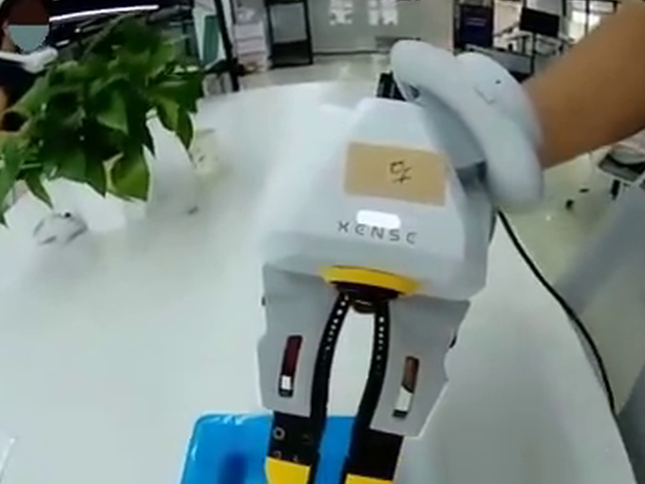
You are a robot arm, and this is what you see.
Depth reading at the spot at (292, 324), in inches? A rough figure will do. about 6 inches
Find out if the spot at (270, 290) is farther than 4.5 inches from the camera yes
how far away is the spot at (474, 237) from the spot at (144, 115)
I need it in inches. A rough figure will do. about 21 inches
which is deeper the spot at (614, 230) or the spot at (144, 115) the spot at (144, 115)
Does the spot at (474, 237) lie beyond 2 inches of the camera? yes
depth of the spot at (633, 295)
I need it in inches. A rough figure will do. about 12 inches
